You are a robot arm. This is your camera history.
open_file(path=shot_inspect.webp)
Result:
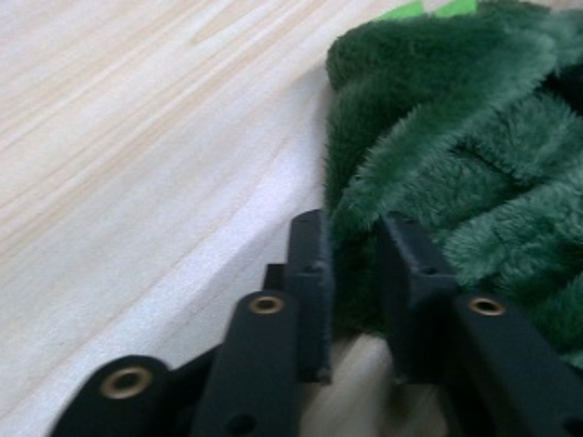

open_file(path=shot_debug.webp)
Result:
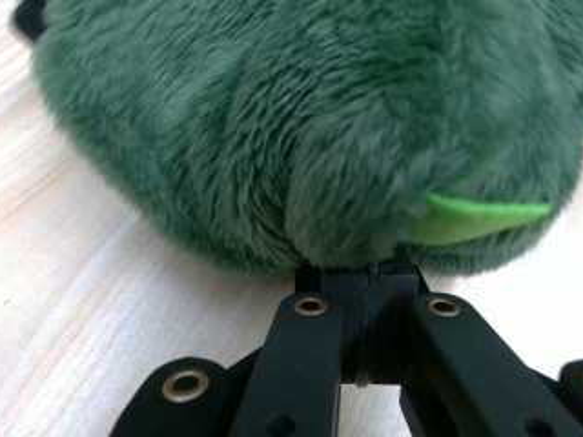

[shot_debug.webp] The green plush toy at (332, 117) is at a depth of 2.8 inches.
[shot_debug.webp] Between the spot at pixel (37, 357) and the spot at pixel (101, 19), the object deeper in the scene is the spot at pixel (37, 357).
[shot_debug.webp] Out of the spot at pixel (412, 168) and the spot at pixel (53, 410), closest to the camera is the spot at pixel (412, 168).
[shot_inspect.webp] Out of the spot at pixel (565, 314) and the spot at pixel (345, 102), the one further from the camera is the spot at pixel (345, 102).
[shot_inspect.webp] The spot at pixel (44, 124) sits 5.1 inches from the camera.
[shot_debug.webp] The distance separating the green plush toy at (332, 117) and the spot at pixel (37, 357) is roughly 3.8 inches.
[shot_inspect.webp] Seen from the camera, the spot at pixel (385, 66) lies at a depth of 3.8 inches.
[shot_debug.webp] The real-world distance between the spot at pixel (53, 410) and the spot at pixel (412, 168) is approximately 4.0 inches.
